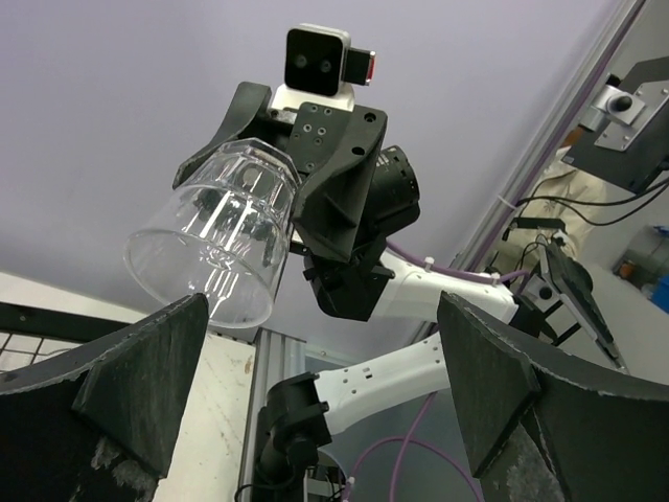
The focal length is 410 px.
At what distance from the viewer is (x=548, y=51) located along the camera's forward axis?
61.0cm

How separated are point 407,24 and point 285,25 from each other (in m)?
0.17

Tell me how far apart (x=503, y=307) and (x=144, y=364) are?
1.365ft

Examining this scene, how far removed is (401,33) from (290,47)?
37.3cm

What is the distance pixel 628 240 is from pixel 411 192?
114.40 inches

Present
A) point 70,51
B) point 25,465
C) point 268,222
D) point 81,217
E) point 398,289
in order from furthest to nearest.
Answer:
1. point 81,217
2. point 70,51
3. point 398,289
4. point 268,222
5. point 25,465

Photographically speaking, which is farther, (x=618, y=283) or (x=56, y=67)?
(x=618, y=283)

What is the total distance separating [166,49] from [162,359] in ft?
1.98

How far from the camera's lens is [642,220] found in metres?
2.56

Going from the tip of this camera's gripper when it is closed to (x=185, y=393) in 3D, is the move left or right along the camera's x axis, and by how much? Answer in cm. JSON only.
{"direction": "left", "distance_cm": 4.1}

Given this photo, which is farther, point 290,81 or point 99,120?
point 99,120

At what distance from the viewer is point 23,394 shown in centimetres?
6.4

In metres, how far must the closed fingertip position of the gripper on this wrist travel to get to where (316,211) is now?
0.07

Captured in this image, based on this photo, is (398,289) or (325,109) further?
(398,289)

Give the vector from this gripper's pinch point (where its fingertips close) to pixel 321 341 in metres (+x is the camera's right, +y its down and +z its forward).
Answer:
(-0.032, 0.154, 0.688)

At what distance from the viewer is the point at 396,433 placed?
0.71 meters

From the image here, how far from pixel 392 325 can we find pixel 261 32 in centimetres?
57.2

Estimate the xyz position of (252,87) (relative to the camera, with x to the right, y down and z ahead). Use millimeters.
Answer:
(-60, -113, 275)

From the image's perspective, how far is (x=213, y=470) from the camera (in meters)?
0.53

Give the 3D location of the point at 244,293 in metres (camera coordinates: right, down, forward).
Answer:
(-0.040, 0.016, 0.170)

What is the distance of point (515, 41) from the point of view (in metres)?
0.60

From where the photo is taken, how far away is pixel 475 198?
28.00 inches

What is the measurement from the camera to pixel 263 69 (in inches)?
23.59

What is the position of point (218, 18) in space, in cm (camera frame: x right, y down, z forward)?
(-17.1, -33.1, 56.5)

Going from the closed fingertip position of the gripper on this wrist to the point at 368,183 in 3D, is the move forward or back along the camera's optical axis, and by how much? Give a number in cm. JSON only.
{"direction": "forward", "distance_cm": 11.3}

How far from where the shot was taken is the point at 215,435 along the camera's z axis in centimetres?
57.0

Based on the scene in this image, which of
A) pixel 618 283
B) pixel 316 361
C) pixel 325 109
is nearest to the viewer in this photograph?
pixel 325 109
